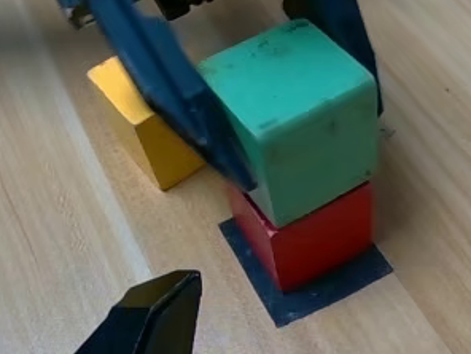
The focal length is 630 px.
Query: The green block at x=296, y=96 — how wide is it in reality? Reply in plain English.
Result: Looks like 42 mm.
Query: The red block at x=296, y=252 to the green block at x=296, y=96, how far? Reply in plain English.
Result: Around 60 mm, point to point.
